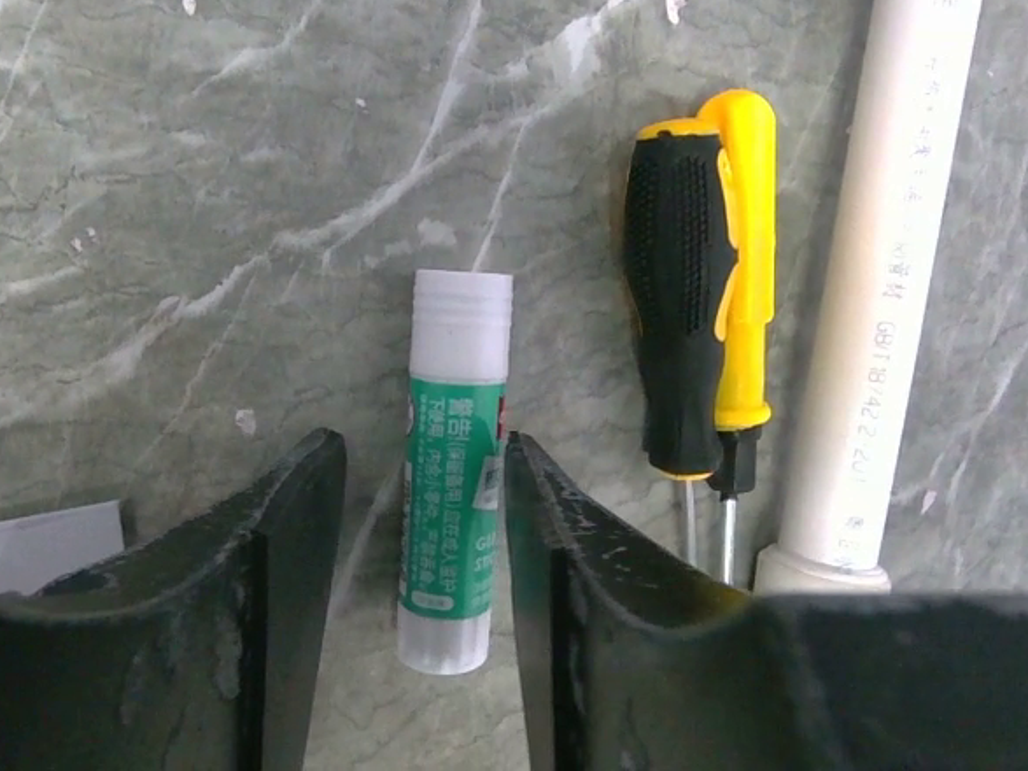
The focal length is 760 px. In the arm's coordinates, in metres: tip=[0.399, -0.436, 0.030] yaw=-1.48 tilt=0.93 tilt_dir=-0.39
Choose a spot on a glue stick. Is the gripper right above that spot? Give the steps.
Glue stick: pixel (461, 298)
Spot straight below the gripper: (420, 443)
Gap right in the image ~ 0.005 m
Gap up in the image ~ 0.029 m
Image right, in the arm's axes = (cos(yaw), sin(yaw)) = (cos(-1.48), sin(-1.48)) = (0.091, -0.996)
Image up, in the arm's axes = (-sin(yaw), cos(yaw)) = (0.996, 0.091)
Move = gap right * image right + gap up * image up = 0.005 * (0.091, -0.996) + 0.029 * (0.996, 0.091) = (0.029, -0.002) m
Goal = tip + move = (0.399, -0.436) + (0.029, -0.002) = (0.428, -0.438) m
Distance to move = sqrt(0.029**2 + (-0.002)**2) = 0.029 m
Lined up (within 0.02 m)? 0.029 >= 0.02, so no
